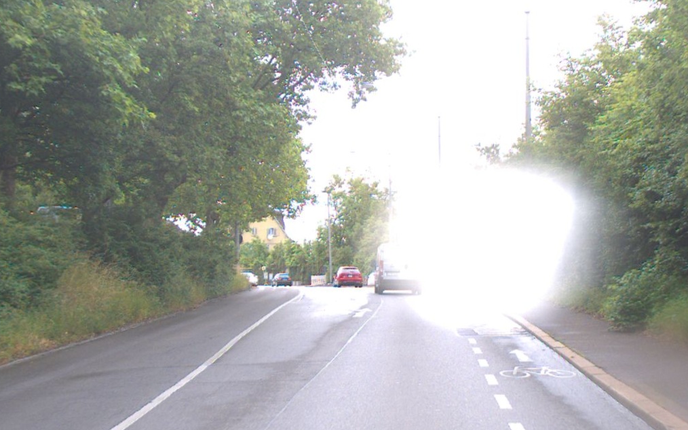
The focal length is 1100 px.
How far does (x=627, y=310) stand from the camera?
759 inches

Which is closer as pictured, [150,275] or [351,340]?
[351,340]

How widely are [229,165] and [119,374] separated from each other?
949 inches

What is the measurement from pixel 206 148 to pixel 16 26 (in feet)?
34.6

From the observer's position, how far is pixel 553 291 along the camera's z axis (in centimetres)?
3423

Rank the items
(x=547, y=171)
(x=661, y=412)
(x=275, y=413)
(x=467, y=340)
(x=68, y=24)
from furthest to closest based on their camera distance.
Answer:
(x=547, y=171)
(x=68, y=24)
(x=467, y=340)
(x=275, y=413)
(x=661, y=412)

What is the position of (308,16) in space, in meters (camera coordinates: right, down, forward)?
(-1.28, -6.88, 40.24)

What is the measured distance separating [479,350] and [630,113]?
701 cm

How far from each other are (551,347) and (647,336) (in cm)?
161

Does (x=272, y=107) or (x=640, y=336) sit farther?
(x=272, y=107)

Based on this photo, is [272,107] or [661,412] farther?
[272,107]

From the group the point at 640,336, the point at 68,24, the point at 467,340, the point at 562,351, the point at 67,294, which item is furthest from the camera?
the point at 67,294

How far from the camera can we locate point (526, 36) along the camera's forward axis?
40144 mm

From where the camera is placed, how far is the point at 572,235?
3281 centimetres

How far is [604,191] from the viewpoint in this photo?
2442 cm

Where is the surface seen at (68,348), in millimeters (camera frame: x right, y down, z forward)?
(-5149, 2390, 20837)

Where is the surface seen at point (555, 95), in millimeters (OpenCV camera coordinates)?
(5385, -2885, 27707)

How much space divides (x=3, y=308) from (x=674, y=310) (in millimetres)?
11259

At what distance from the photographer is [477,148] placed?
56.2 metres

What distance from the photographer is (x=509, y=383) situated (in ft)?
42.8

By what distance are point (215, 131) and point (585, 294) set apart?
15.4 m

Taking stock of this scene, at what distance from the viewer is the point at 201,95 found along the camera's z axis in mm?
32580

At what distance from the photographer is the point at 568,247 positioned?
3366 centimetres
